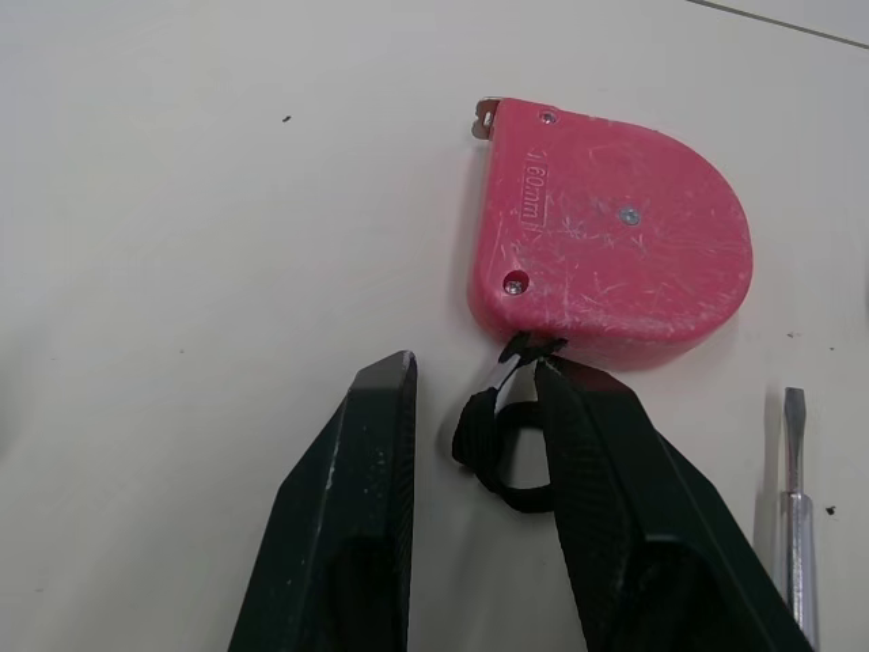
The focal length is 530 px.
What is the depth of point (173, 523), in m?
0.092
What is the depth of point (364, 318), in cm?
11.4
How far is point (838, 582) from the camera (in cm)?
9.7
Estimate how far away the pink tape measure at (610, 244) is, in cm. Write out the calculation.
True span ≈ 5.8 cm
Edge pixels: (481, 215), (751, 277)
Span in the image = √((751 − 481)² + (277 − 215)²) = 277 px
Distance from the camera = focal length × true span / span in the image = 530 × 5.8 / 277 = 11.1 cm
